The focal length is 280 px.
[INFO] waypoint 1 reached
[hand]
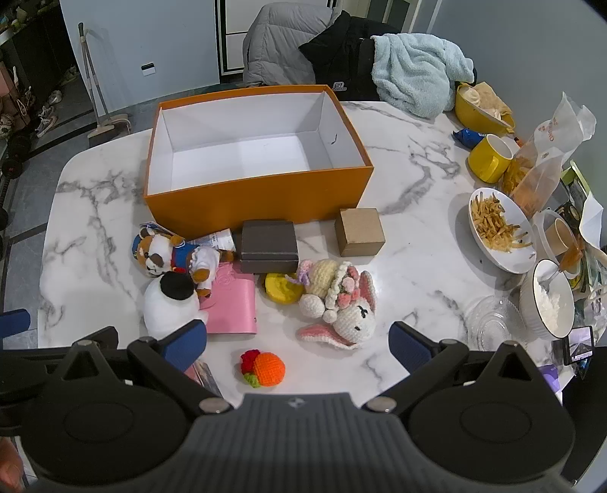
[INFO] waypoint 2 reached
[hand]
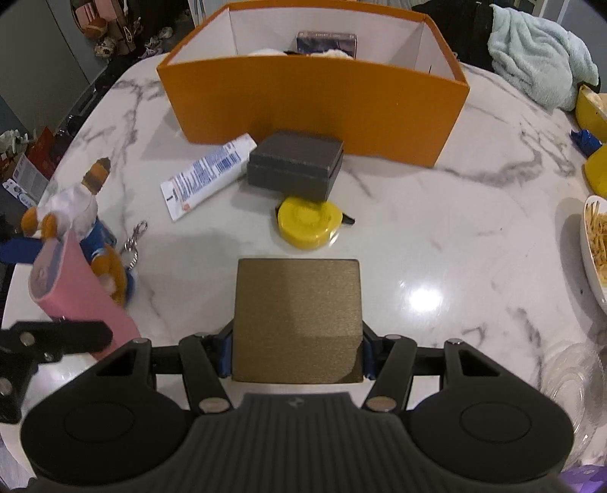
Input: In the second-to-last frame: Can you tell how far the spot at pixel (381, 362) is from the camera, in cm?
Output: Maybe 34.1 cm.
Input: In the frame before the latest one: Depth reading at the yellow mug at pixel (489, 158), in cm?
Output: It's roughly 45.4 cm from the lens.
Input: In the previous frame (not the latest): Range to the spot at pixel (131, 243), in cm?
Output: Somewhere near 38.5 cm.
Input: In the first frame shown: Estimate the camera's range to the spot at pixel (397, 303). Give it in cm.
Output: 39.4 cm.
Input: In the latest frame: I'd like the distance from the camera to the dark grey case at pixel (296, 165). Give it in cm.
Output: It's roughly 22.7 cm from the lens.
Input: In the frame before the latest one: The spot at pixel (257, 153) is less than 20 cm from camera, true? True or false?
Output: false
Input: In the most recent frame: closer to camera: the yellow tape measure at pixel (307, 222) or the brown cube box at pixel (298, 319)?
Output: I'd say the brown cube box.
